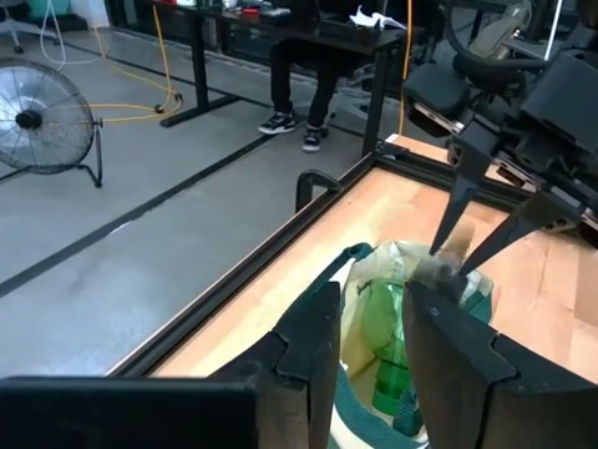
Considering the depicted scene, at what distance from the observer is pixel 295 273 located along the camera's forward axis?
55.1 centimetres

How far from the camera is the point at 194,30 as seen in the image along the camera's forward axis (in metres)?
2.93

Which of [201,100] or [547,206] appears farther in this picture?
[201,100]

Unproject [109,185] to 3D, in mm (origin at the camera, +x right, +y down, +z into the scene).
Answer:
(-1042, -216, 2313)

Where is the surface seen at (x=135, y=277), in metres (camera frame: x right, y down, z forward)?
(-0.678, 0.221, 1.738)

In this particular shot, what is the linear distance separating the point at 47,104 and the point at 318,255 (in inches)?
82.90

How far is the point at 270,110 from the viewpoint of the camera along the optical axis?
130.73 inches

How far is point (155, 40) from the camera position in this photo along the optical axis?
4.73 metres

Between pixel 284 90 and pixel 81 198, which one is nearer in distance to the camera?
pixel 81 198

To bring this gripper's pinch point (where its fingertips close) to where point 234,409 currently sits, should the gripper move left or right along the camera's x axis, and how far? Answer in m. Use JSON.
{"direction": "left", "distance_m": 0.025}

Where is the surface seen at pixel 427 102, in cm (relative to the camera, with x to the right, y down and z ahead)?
(8.7, -8.2, 26.6)

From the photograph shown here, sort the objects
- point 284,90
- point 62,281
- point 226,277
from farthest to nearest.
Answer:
point 284,90 → point 62,281 → point 226,277

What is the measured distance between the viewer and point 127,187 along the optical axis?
229.7 cm

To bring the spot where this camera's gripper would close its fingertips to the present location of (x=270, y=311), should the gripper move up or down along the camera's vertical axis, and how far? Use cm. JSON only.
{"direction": "down", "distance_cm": 8.6}

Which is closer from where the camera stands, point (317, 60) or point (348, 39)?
point (348, 39)

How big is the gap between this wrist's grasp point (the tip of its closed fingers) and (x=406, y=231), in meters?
0.56

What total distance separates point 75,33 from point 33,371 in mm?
4607

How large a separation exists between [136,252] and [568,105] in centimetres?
188.5

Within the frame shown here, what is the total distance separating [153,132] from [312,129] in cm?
109.4

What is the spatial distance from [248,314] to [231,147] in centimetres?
236.3

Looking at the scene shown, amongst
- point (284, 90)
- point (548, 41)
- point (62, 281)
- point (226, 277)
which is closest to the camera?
point (226, 277)

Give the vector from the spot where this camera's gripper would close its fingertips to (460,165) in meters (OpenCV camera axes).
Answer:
(0.090, -0.060, 0.156)

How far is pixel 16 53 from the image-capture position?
3990 mm

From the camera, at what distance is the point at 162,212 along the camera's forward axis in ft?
6.93

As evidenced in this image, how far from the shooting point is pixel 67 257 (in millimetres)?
1821

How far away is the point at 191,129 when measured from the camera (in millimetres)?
2944

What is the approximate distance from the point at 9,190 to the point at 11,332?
1.04 m
